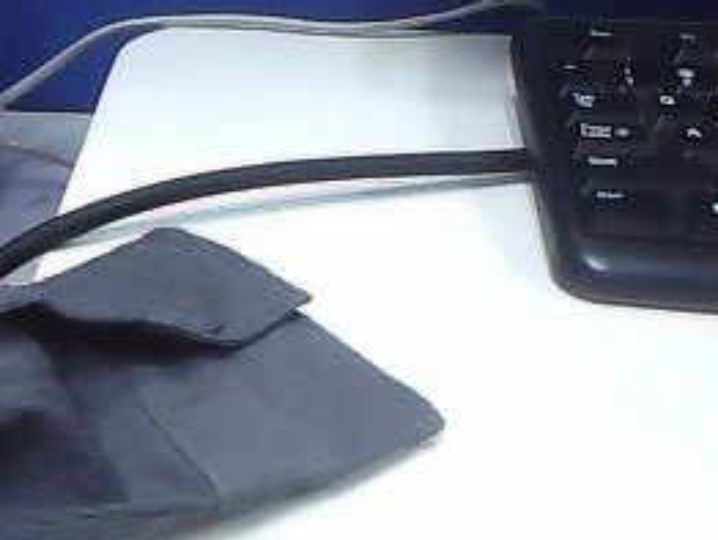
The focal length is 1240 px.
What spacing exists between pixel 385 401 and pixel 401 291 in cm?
5.4

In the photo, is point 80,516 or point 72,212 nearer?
point 80,516

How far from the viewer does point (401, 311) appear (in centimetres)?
32.5

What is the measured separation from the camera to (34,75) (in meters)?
0.517

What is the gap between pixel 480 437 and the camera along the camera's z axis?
0.927 ft

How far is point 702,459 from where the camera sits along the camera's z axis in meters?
0.278

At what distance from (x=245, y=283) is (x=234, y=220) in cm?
5.0

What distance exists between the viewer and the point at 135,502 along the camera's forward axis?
0.241m

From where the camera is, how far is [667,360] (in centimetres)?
31.0

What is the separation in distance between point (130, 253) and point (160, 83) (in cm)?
14.0

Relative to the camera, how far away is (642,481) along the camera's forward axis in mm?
271

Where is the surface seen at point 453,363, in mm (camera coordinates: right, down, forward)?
(23, 23, 306)

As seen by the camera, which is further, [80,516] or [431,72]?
[431,72]

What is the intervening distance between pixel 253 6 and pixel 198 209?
0.194 meters

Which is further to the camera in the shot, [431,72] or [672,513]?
[431,72]

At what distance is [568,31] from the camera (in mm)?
418

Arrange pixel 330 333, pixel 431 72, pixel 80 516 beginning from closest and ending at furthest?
pixel 80 516
pixel 330 333
pixel 431 72

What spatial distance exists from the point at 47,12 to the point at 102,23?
24 mm

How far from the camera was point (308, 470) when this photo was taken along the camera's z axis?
261mm

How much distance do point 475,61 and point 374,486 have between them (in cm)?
24.6

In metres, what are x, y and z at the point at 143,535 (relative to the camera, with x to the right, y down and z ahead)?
(-0.041, 0.050, 0.237)

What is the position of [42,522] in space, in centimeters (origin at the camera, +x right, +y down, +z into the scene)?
(-5.7, 4.5, 22.5)

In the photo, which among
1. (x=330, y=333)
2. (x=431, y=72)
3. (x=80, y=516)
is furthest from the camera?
(x=431, y=72)
